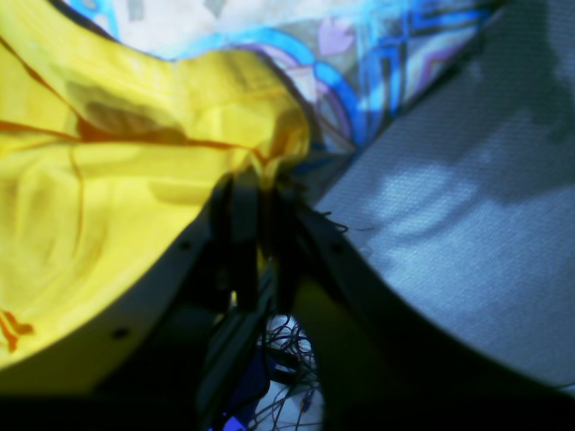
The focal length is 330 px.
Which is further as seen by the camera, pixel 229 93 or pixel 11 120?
pixel 11 120

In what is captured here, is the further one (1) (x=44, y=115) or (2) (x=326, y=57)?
(1) (x=44, y=115)

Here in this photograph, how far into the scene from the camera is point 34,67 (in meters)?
0.129

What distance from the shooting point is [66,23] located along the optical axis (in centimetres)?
12.0

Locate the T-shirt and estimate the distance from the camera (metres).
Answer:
(84, 197), 0.135 metres

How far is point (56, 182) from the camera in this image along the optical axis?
13.6 centimetres

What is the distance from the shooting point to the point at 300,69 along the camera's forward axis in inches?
4.21

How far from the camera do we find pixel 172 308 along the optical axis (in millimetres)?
62

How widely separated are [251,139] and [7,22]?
117 millimetres

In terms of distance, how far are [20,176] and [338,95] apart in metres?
0.142

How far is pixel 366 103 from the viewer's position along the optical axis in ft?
0.344

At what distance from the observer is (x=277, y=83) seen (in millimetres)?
107

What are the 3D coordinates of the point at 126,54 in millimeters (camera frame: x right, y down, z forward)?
(-60, -60, 117)

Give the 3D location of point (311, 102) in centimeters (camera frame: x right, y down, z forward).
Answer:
(0.7, -3.7, 10.8)

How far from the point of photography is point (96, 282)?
0.479 feet

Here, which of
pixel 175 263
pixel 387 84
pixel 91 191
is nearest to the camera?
pixel 175 263

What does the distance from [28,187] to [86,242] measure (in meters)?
0.036

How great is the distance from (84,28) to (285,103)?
0.285ft
